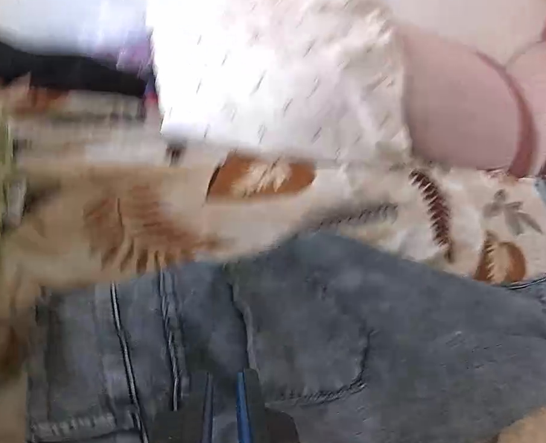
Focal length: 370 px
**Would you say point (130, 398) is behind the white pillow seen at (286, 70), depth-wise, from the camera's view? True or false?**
false

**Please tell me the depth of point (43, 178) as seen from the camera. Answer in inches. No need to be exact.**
approximately 15 inches

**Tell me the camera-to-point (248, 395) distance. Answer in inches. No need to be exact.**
approximately 4 inches

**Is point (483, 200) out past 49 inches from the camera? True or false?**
false

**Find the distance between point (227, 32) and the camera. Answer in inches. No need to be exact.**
approximately 18 inches

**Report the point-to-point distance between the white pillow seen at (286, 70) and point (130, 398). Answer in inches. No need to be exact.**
approximately 17 inches

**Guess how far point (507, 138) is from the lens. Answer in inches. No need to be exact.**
approximately 27 inches

